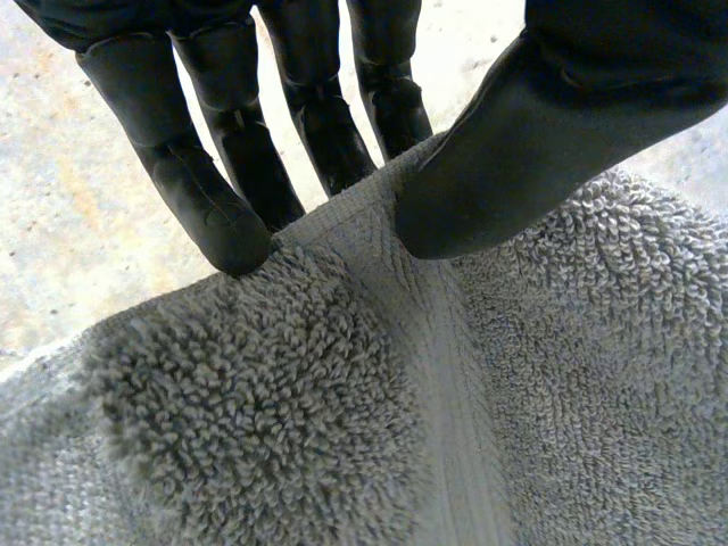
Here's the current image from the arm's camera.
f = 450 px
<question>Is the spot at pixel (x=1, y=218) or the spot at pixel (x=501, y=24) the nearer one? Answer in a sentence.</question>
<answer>Between the spot at pixel (x=1, y=218) and the spot at pixel (x=501, y=24), the one that comes first in depth is the spot at pixel (x=1, y=218).</answer>
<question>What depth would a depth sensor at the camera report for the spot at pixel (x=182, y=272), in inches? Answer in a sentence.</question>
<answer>From where the picture was taken, the spot at pixel (x=182, y=272) is about 25.1 inches away.</answer>
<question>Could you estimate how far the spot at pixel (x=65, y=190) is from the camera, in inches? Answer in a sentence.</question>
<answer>Measured from the camera, the spot at pixel (x=65, y=190) is 24.3 inches away.</answer>
